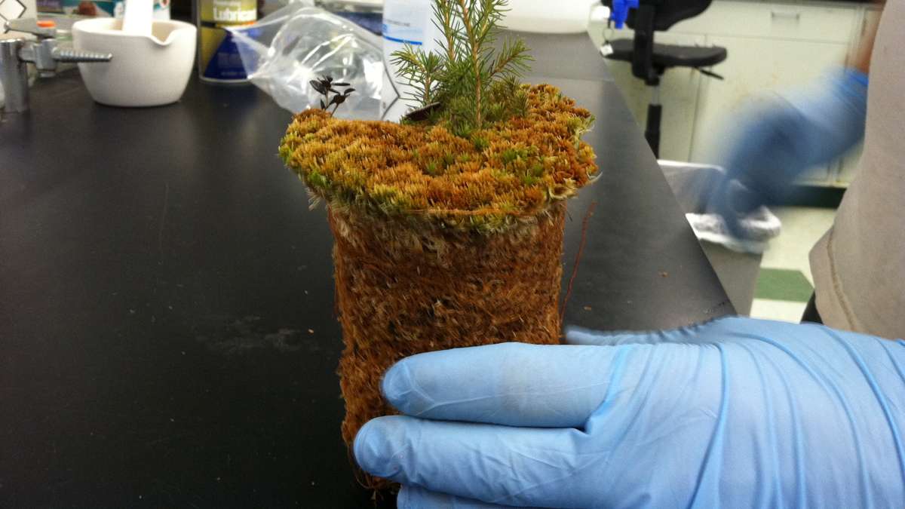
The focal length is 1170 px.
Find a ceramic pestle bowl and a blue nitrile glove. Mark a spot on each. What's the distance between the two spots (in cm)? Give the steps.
Ceramic pestle bowl: pixel (136, 62), depth ≈ 121.7 cm
Blue nitrile glove: pixel (790, 140), depth ≈ 103.4 cm
Gap in the image plane ≈ 63.4 cm
Depth gap = 121.7 − 103.4 = 18.3 cm
Straight-line distance = √(gap in the image plane² + depth gap²) = √(63.4² + 18.3²) = 66.0 cm
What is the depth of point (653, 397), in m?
0.828
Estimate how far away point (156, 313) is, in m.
0.937
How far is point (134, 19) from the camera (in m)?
1.208
